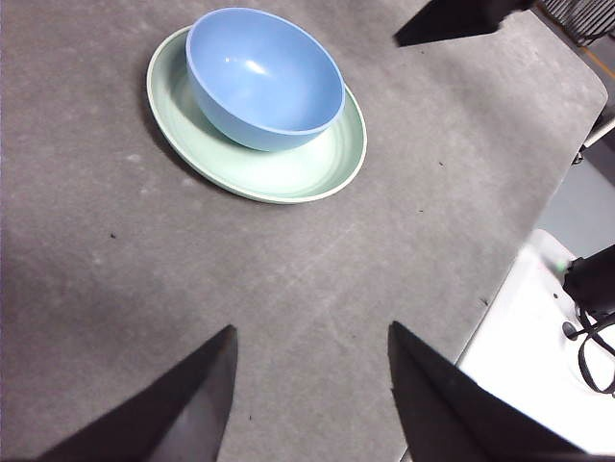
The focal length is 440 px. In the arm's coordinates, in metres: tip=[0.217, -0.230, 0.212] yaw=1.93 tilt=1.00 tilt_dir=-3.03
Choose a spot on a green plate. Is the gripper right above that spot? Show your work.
Green plate: at (308, 172)
Spot straight below the gripper: (210, 442)
Offset right in the image ≈ 0.057 m
Offset up in the image ≈ 0.224 m
Image right, in the arm's axes = (cos(yaw), sin(yaw)) = (cos(1.93), sin(1.93)) = (-0.352, 0.936)
Image up, in the arm's axes = (-sin(yaw), cos(yaw)) = (-0.936, -0.352)
Move = offset right × image right + offset up × image up = 0.057 × (-0.352, 0.936) + 0.224 × (-0.936, -0.352) = (-0.230, -0.025) m
Target = tip + move = (0.217, -0.230) + (-0.230, -0.025) = (-0.013, -0.255) m
Length of the move = √((-0.230)² + (-0.025)²) = 0.231 m
Lined up (within 0.02 m)? 0.231 ≥ 0.02, so no
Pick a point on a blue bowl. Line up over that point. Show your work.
Blue bowl: at (265, 82)
Spot straight below the gripper: (210, 442)
Offset right in the image ≈ 0.007 m
Offset up in the image ≈ 0.312 m
Image right, in the arm's axes = (cos(yaw), sin(yaw)) = (cos(1.93), sin(1.93)) = (-0.352, 0.936)
Image up, in the arm's axes = (-sin(yaw), cos(yaw)) = (-0.936, -0.352)
Move = offset right × image right + offset up × image up = 0.007 × (-0.352, 0.936) + 0.312 × (-0.936, -0.352) = (-0.294, -0.103) m
Target = tip + move = (0.217, -0.230) + (-0.294, -0.103) = (-0.077, -0.333) m
Length of the move = √((-0.294)² + (-0.103)²) = 0.312 m
Lined up to begin with (within 0.02 m)? 0.312 ≥ 0.02, so no
